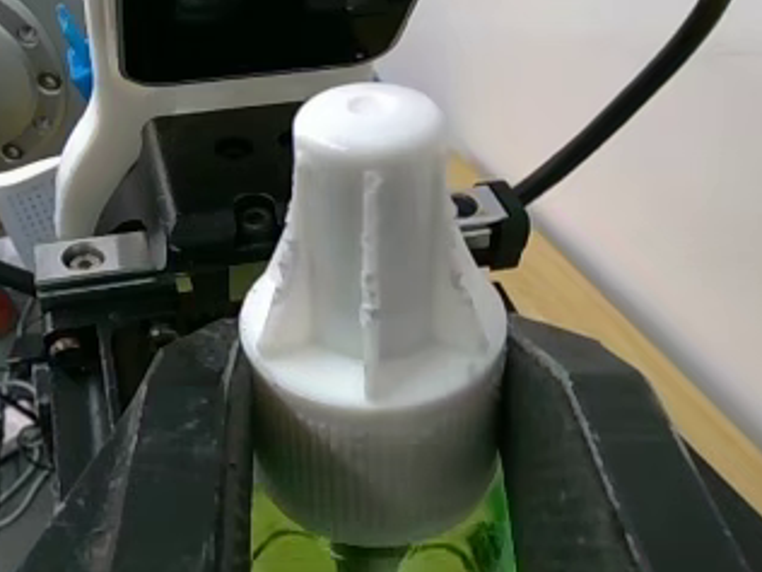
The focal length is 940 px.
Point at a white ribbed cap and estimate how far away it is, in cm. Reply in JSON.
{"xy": [370, 324], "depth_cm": 8.3}
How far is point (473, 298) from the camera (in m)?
0.088
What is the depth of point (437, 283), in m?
0.085
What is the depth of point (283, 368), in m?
0.086
